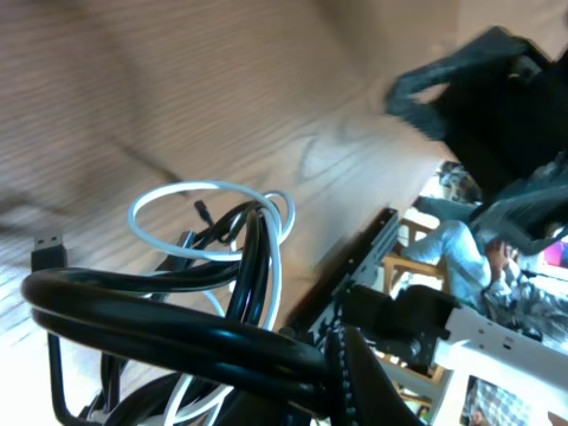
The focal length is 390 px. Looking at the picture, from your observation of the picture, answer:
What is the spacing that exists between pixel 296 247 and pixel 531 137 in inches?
12.09

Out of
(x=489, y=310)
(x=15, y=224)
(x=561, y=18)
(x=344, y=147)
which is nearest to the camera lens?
(x=15, y=224)

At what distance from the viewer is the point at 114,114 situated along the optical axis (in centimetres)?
25.8

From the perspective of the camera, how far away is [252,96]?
1.148ft

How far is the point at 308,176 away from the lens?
1.469 ft

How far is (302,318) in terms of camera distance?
0.491 m

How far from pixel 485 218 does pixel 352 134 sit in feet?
1.236

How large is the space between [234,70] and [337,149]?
196 millimetres

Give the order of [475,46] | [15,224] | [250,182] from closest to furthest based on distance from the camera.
[475,46] → [15,224] → [250,182]

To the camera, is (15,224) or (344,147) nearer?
(15,224)

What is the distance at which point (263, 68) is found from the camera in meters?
0.353

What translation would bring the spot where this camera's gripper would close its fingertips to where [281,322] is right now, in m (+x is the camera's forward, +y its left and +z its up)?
(0.374, 0.011, -0.099)

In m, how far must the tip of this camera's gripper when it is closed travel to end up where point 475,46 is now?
0.166

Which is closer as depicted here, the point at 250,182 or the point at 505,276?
the point at 250,182

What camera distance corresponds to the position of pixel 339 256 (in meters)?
0.551

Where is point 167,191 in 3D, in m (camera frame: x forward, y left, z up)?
(0.293, 0.085, 0.016)

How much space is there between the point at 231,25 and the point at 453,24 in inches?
24.27

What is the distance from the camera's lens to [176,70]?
0.286 m

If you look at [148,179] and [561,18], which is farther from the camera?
[561,18]

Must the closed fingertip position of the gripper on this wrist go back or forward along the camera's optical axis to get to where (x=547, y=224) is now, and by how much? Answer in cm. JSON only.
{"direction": "forward", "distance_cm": 6.9}

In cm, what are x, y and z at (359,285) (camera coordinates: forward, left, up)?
(52.0, -10.4, -10.0)

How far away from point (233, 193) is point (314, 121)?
138mm

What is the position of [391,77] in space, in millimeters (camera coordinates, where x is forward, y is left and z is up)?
(562, -161, 202)

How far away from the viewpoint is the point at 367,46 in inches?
19.27

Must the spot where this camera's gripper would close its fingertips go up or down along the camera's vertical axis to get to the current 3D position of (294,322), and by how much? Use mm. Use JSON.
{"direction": "down", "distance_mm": 105}

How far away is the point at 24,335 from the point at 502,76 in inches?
12.42

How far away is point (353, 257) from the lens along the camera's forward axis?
0.565 metres
